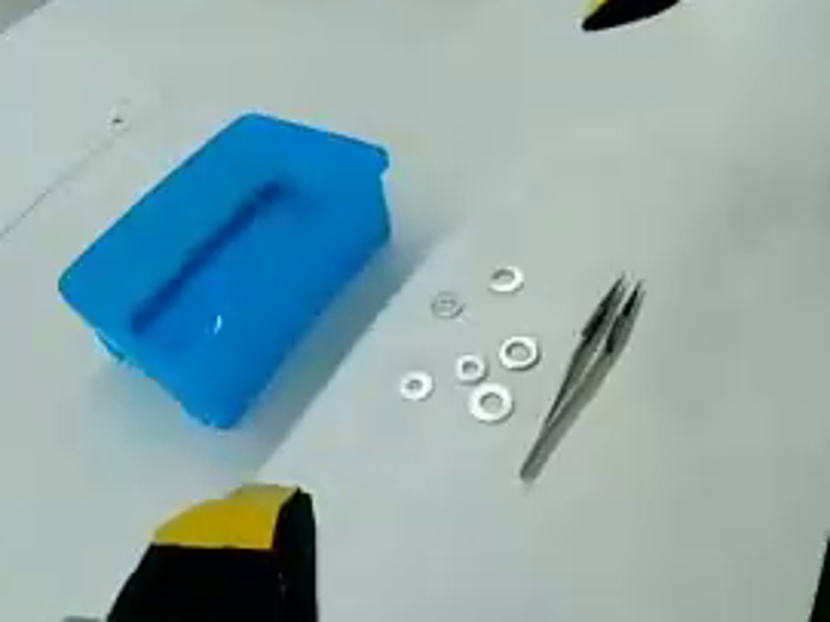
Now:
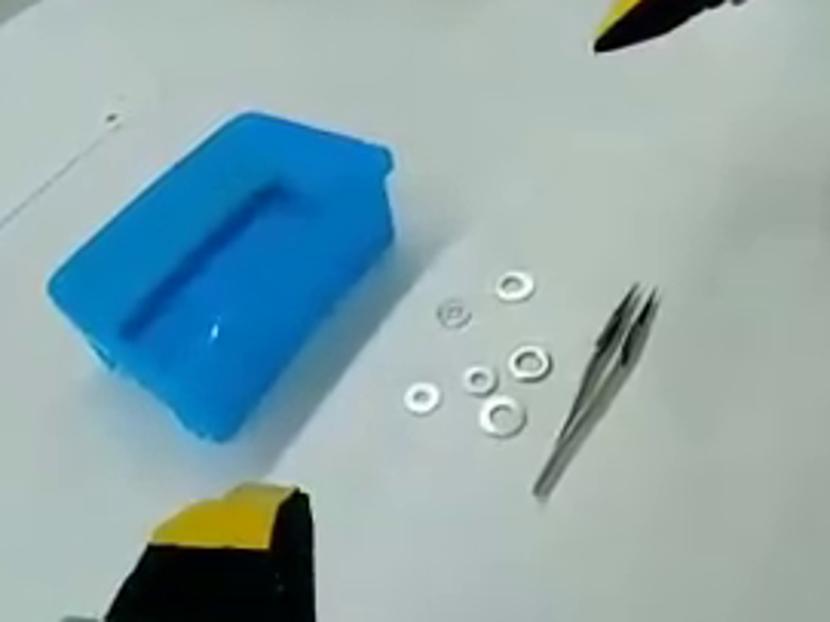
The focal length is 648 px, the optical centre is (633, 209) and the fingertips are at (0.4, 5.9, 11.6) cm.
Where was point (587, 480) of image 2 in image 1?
[574, 469]
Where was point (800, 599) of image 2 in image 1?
[777, 584]
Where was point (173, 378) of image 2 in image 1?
[178, 369]
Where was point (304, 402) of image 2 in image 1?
[304, 391]
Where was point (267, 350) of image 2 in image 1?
[268, 342]
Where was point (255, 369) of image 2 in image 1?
[257, 360]
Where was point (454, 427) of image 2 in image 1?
[446, 414]
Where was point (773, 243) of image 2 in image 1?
[758, 230]
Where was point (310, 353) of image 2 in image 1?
[310, 344]
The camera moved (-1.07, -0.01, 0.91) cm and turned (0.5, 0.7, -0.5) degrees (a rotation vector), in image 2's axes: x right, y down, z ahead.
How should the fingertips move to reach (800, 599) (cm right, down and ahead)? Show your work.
In image 1: (777, 584)
Lens distortion: too large to triangulate
Depth by eye ≈ 20.4 cm
Right of the camera ≈ 6.2 cm
Down from the camera ≈ 14.5 cm
Offset = (right, down, depth) - fingertips = (6.2, 14.5, 20.4) - (0.4, 5.9, 11.6) = (5.8, 8.6, 8.8) cm
Would the fingertips close on that exact spot? no
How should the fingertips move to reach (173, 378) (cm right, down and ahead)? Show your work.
In image 1: (178, 369)
Lens distortion: too large to triangulate
Depth by eye ≈ 19.4 cm
Right of the camera ≈ -17.5 cm
Down from the camera ≈ 6.4 cm
Offset = (right, down, depth) - fingertips = (-17.5, 6.4, 19.4) - (0.4, 5.9, 11.6) = (-17.9, 0.5, 7.8) cm
Would the fingertips close on that exact spot? no
